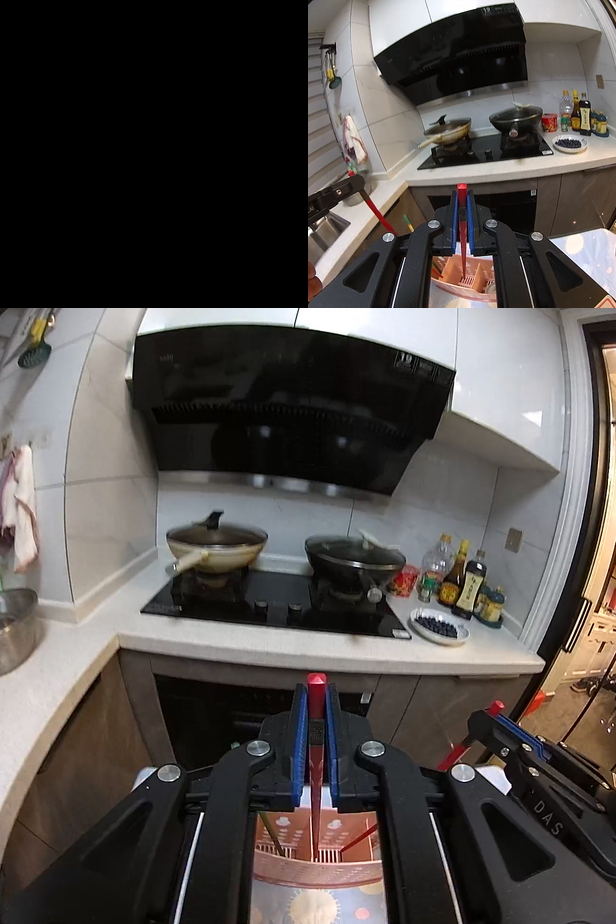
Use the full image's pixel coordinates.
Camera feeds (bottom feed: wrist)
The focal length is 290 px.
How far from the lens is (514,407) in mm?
557

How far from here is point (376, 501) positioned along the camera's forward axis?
1064 millimetres

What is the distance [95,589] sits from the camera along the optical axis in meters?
0.663

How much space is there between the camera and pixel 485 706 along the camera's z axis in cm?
83.4

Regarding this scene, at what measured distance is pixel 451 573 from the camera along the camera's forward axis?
1039mm

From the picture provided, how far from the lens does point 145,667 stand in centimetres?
66.1

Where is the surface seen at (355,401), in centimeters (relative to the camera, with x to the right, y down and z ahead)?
(11.9, -56.6, 61.1)

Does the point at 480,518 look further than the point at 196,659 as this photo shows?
Yes

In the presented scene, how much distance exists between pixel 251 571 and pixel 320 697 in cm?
100.7

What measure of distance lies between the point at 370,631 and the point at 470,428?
2.363 ft

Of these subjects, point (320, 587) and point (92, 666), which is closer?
point (92, 666)

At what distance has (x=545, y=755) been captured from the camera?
11.9 cm

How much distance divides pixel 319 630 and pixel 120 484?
29.64 inches

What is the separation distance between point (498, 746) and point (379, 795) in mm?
115

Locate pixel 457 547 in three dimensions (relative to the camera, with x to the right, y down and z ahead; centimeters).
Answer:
(67.4, -31.3, 117.1)

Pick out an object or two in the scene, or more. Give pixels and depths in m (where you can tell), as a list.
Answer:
- pink slotted basket (315, 870)
- red chopstick (315, 782)
- white counter (315, 645): 0.699 m

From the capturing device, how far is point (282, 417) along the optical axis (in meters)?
0.741

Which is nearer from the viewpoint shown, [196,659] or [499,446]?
[196,659]
